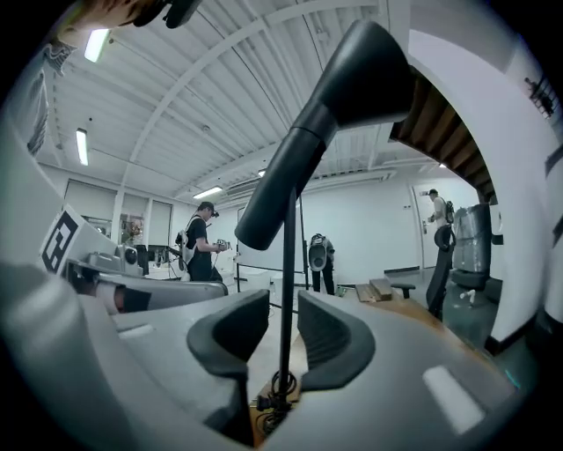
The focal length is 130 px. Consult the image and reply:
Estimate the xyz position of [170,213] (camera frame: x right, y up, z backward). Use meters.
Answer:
(-3.968, 0.388, -3.841)

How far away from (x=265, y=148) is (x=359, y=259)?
10.506 ft

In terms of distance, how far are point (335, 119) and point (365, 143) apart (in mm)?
2883

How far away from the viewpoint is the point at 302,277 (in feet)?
10.693

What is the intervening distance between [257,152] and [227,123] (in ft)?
2.623

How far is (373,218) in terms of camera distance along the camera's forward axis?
9.388 feet

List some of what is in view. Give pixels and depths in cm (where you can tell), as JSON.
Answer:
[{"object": "coiled cable", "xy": [274, 395]}, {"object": "office chair", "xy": [444, 264]}, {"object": "thin stem", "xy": [287, 264], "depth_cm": 11.8}]

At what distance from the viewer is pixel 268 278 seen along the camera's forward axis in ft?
11.239

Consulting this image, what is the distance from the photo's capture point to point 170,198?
3.782m

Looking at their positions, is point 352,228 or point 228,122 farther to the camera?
point 352,228

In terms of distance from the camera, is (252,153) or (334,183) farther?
(334,183)

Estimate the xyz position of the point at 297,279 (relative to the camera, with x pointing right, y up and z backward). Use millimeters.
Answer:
(383, -1431, -3293)

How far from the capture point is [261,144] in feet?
7.466

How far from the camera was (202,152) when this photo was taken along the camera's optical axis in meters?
2.241

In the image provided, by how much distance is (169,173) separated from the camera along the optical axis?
2636 millimetres

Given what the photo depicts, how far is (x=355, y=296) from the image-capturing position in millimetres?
2279

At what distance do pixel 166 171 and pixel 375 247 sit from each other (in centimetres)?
540.6
